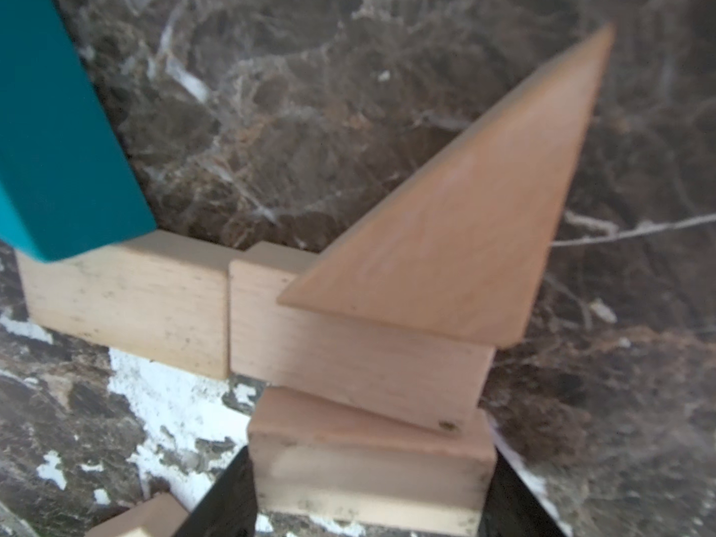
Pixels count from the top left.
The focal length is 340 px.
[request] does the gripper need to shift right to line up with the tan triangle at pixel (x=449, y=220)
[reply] yes
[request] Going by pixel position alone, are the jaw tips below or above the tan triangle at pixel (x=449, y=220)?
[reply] below
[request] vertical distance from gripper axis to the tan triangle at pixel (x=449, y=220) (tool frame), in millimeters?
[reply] up 72 mm
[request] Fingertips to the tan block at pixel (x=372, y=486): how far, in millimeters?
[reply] 12 mm
